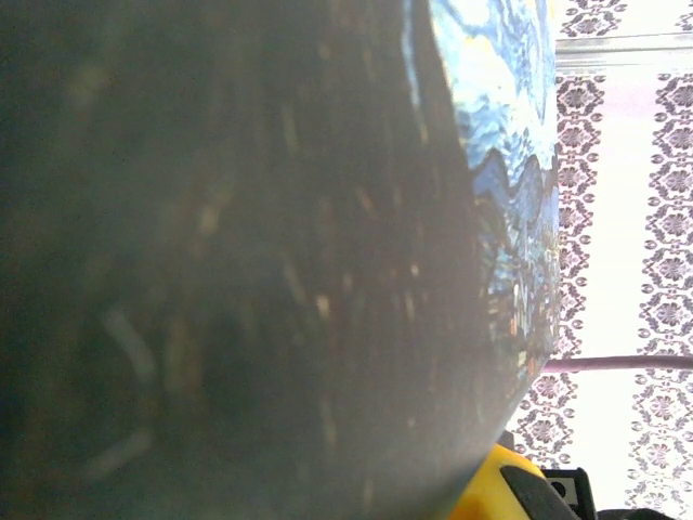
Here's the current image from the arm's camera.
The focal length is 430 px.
**Question:** Given 0.36m, is the spot at pixel 688,425 nearer the camera than that?
Options: Yes | No
**Answer:** No

**Question:** What's the depth of the spot at pixel 583,248 in this frame?
Options: 0.315m | 0.168m | 1.114m | 0.593m
**Answer:** 0.593m

**Question:** What is the direct line distance between the spot at pixel 684,121 and the spot at pixel 613,426?
Options: 0.197m | 0.422m
**Answer:** 0.422m

**Question:** What's the camera's distance to the spot at pixel 613,426?
Options: 0.873m | 0.551m | 1.382m
**Answer:** 0.551m

**Question:** Using depth, how far is the spot at pixel 688,425 from the spot at pixel 674,81?
Options: 0.280m | 0.459m
**Answer:** 0.459m

**Question:** the depth at the spot at pixel 684,121?
Options: 0.174m | 1.048m | 0.316m | 0.575m
**Answer:** 0.575m

**Question:** Please tell me the depth of the spot at pixel 676,373 as seen from the camera.
Options: 0.383m | 0.539m | 0.273m
**Answer:** 0.539m

